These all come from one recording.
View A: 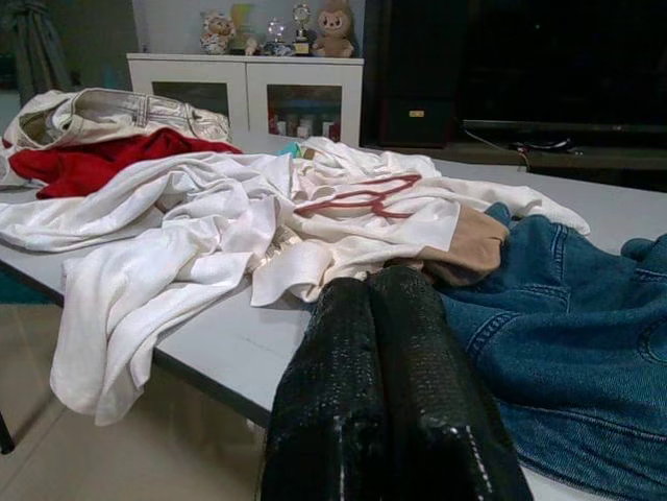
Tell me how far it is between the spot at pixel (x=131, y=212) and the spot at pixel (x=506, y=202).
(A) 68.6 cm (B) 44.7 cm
(B) 44.7 cm
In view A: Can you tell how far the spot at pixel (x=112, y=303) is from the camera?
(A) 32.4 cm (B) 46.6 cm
(A) 32.4 cm
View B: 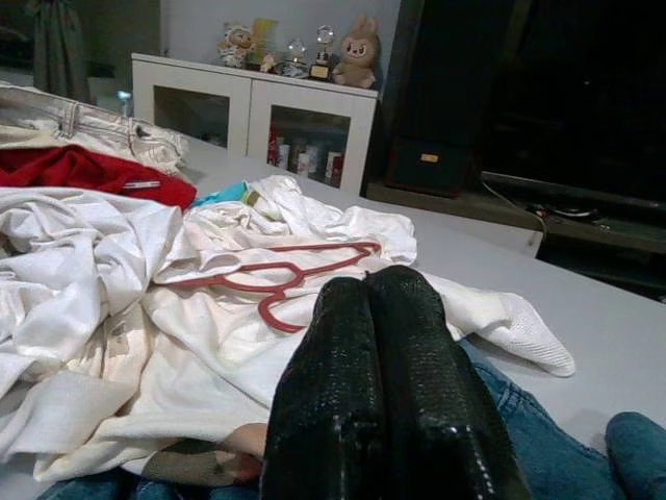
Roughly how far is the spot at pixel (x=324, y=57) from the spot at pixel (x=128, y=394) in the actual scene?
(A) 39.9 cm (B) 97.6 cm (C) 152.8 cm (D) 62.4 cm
(C) 152.8 cm
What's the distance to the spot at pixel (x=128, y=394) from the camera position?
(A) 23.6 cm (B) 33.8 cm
(A) 23.6 cm
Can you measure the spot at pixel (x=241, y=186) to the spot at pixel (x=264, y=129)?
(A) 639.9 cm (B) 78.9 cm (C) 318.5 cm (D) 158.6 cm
(B) 78.9 cm
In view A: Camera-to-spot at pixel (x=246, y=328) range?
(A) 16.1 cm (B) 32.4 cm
(B) 32.4 cm
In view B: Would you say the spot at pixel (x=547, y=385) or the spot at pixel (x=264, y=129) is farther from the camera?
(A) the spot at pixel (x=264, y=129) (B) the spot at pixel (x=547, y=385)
(A) the spot at pixel (x=264, y=129)
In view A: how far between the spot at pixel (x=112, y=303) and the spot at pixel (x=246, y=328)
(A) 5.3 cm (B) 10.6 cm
(B) 10.6 cm
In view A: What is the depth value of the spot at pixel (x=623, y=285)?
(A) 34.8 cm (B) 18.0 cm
(A) 34.8 cm
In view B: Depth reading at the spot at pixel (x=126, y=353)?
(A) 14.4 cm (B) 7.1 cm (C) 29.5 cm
(C) 29.5 cm
